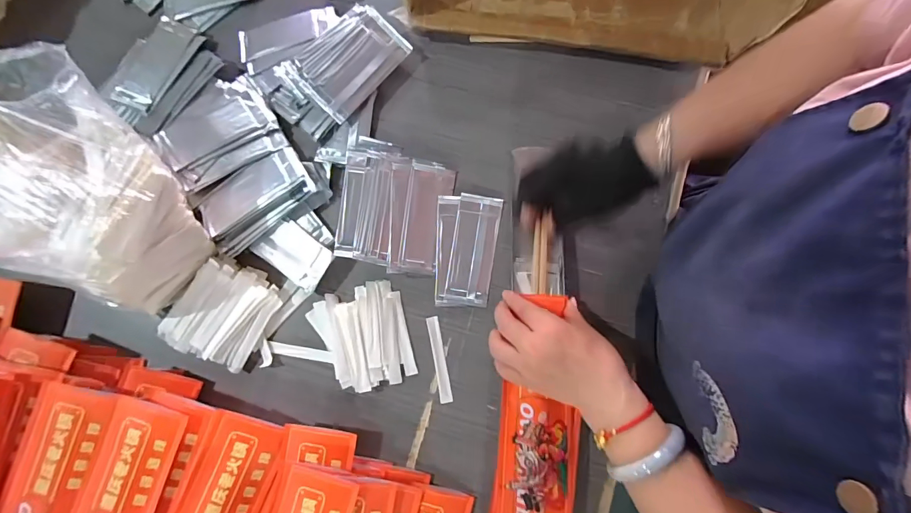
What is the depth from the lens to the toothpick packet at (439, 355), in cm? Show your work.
Edge pixels: (431, 316), (446, 403)
Physical size across the view ≈ 9.7 cm
Size in pixels = √((446 - 431)² + (403 - 316)²) = 88 px
Focal length ≈ 400 px
Depth = focal length × physical size / size in pixels = 400 × 9.7 / 88 = 44.1 cm
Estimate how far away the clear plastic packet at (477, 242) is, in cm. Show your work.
Edge pixels: (482, 195), (464, 305)
Physical size across the view ≈ 12.4 cm
Size in pixels = √((482 - 464)² + (305 - 195)²) = 111 px
Depth = focal length × physical size / size in pixels = 400 × 12.4 / 111 = 44.7 cm
